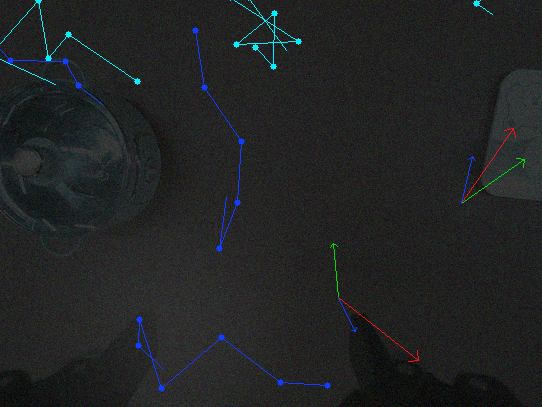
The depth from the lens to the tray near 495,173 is 23.1 inches.
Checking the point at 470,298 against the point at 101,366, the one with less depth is the point at 101,366.
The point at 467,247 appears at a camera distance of 24.3 inches.
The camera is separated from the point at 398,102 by 23.2 inches.
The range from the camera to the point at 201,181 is 24.8 inches.
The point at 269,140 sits 24.1 inches from the camera.
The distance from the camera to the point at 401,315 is 25.3 inches.
